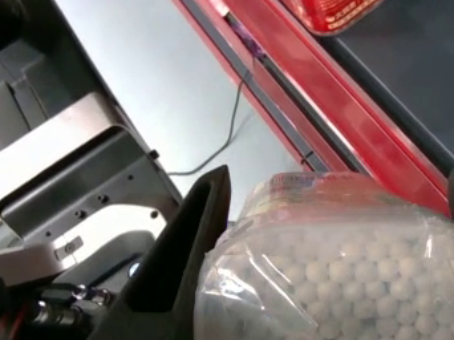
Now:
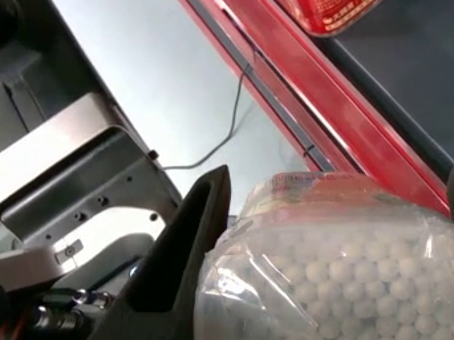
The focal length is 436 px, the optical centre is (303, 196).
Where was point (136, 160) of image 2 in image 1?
[137, 158]
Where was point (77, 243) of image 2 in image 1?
[77, 240]
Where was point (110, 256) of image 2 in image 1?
[110, 253]
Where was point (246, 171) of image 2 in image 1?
[244, 176]
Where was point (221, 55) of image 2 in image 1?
[220, 63]
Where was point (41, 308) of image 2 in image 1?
[41, 303]
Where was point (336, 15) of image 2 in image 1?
[339, 13]
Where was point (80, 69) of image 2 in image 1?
[83, 70]
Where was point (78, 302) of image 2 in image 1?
[78, 297]
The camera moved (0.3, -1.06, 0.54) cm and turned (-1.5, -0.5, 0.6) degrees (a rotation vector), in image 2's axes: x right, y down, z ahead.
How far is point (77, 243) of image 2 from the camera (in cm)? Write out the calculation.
Match in image 1: (77, 240)
Lens distortion: small
Without the rotation = (77, 240) rotated by (1.5, 0.5, -0.6) degrees = (83, 231)
Parallax in y = 231 - 243 = -12 px
Pixels from centre = 231 - 196 = 35 px
Depth = (focal length * move down - pixels from centre * move ahead) / parallax = (436 * (-1.06) - 35 * 0.54) / (-12) = (-462.16 - 18.9) / (-12) = -481.06 / (-12) = 40.1 cm
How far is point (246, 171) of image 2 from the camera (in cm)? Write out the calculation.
Match in image 1: (244, 176)
Lens distortion: small
Without the rotation = (244, 176) rotated by (1.5, 0.5, -0.6) degrees = (248, 165)
Parallax in y = 165 - 171 = -6 px, too small to triangulate
Depth by eye ≈ 130.6 cm
